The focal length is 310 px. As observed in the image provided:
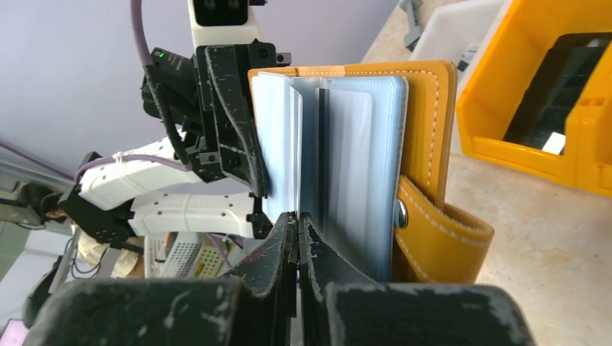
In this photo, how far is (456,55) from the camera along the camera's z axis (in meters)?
0.45

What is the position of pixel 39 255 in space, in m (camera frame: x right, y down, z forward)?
(-2.557, 0.771, 2.953)

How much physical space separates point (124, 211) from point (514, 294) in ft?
1.69

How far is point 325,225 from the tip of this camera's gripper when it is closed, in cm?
1.4

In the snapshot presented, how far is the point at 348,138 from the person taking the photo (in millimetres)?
122

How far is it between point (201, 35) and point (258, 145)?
0.11 meters

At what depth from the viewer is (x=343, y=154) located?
127 mm

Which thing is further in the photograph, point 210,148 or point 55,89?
point 55,89

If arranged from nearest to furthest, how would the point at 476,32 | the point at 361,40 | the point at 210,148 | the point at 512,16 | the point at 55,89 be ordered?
the point at 210,148, the point at 512,16, the point at 476,32, the point at 55,89, the point at 361,40

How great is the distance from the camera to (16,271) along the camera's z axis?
2.79m

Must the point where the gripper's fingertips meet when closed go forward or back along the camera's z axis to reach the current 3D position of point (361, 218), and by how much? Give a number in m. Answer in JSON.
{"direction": "back", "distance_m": 0.028}

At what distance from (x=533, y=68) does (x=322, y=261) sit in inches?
15.70

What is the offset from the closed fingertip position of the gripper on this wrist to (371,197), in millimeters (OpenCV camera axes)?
(28, -12, -36)

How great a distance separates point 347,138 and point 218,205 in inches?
16.30

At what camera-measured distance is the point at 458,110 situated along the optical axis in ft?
1.13

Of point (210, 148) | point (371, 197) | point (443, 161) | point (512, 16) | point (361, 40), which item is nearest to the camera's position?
point (443, 161)

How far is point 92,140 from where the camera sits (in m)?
0.68

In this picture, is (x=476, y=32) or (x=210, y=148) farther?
(x=476, y=32)

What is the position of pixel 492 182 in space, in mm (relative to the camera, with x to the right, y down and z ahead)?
(217, 8, 361)

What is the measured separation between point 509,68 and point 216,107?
12.49 inches

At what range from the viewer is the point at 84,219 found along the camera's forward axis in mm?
448

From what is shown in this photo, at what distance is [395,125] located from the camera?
0.314ft

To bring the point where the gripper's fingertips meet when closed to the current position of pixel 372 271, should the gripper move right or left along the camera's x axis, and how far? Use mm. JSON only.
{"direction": "right", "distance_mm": 29}

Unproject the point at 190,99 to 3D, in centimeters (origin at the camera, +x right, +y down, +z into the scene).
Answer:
(-11.8, -7.7, 31.6)

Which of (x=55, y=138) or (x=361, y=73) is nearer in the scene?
(x=361, y=73)

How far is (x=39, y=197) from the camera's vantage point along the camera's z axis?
69.9 centimetres

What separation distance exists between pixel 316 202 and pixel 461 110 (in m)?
0.26
